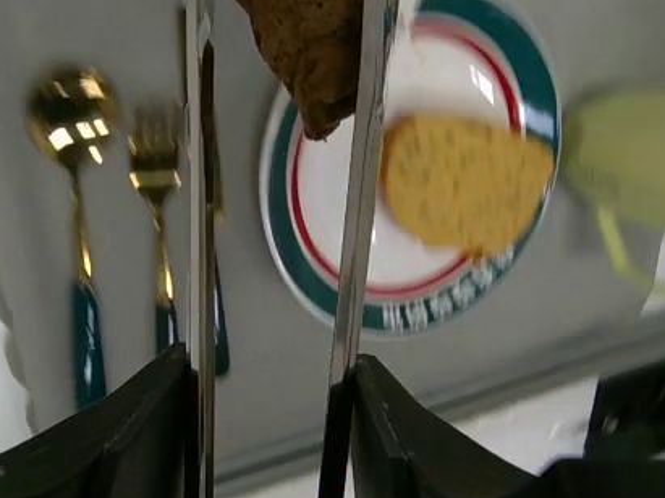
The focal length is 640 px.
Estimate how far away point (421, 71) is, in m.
0.35
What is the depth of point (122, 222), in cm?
31.4
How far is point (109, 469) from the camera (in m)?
0.08
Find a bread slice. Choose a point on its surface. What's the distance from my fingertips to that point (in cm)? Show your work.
Where the fingertips would meet: pixel (271, 361), depth: about 14.9 cm
Bread slice: pixel (465, 180), depth: about 36.1 cm
Ahead = object depth - fingertip depth = 36.1 - 14.9 = 21.2 cm
Right of the fingertips: about 10.1 cm
Down from the fingertips: about -7.9 cm
Distance = sqrt(ahead^2 + right^2 + down^2) = sqrt(21.2^2 + 10.1^2 + (-7.9)^2) = 24.8 cm
